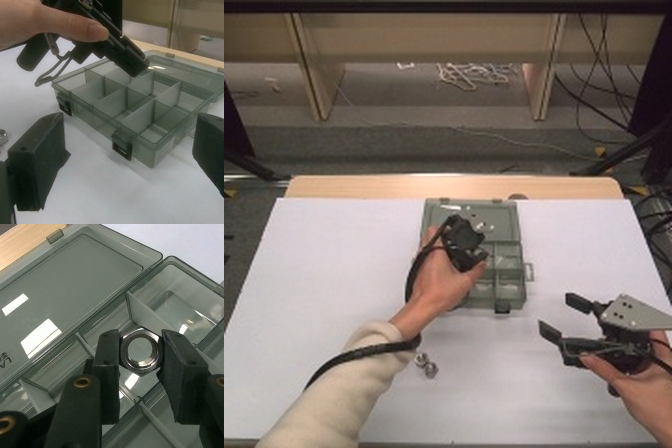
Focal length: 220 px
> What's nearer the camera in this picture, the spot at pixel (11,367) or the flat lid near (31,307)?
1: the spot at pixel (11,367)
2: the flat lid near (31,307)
1: the spot at pixel (11,367)
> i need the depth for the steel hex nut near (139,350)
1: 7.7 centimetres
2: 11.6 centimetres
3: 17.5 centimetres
3: 17.5 centimetres
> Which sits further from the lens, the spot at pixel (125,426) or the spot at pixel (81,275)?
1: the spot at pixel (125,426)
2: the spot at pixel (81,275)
2: the spot at pixel (81,275)
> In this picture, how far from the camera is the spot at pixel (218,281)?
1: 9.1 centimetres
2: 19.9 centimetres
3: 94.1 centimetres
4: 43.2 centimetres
2: 19.9 centimetres
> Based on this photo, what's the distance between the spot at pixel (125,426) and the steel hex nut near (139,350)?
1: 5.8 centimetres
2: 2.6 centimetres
1: 5.8 centimetres
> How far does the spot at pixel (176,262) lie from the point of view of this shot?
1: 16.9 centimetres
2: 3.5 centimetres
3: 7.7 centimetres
1: 16.9 centimetres
